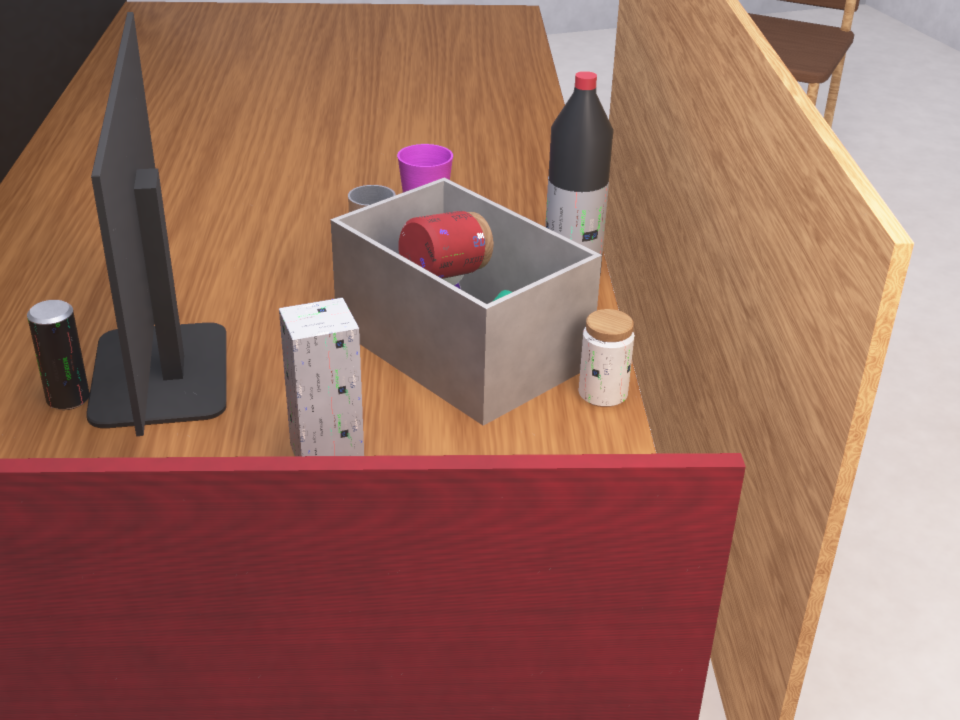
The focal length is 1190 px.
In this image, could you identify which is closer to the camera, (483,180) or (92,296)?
(92,296)

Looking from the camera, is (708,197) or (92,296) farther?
(708,197)

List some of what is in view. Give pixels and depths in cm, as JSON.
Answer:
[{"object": "jar", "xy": [447, 243], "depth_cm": 150.8}, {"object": "can", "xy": [58, 354], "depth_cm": 143.9}]

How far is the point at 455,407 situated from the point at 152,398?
381mm

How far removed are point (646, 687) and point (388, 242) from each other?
0.717 m

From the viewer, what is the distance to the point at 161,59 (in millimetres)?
2540

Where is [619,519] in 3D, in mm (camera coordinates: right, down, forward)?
(130, 148, 1106)

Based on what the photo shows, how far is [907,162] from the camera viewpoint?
3729 mm

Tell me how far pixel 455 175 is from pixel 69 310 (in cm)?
83.8

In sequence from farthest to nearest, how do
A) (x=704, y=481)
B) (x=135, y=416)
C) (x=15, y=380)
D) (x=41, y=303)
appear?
(x=15, y=380), (x=41, y=303), (x=135, y=416), (x=704, y=481)

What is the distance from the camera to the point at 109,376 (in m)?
1.534

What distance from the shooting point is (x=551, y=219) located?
1733 millimetres

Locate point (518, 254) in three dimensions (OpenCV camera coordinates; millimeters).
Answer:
(52, -143, 1611)

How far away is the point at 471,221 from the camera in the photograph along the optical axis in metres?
1.547

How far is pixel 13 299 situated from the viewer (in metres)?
1.707

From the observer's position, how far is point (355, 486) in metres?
1.071

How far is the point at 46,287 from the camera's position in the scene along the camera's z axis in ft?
5.699

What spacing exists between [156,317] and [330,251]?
42.3 cm
